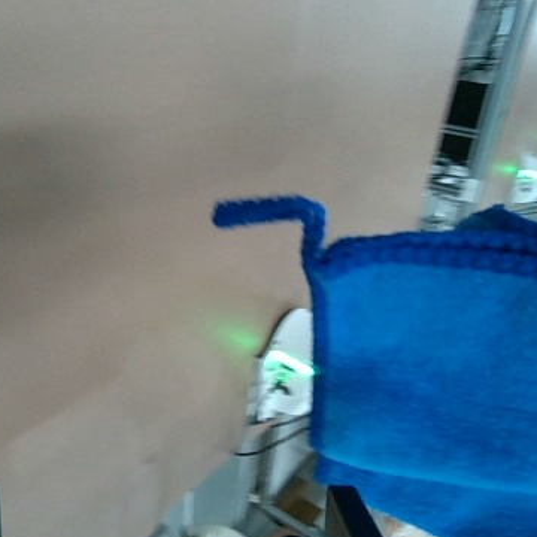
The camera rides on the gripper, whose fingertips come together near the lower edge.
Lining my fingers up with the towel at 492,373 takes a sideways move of 9 cm right.
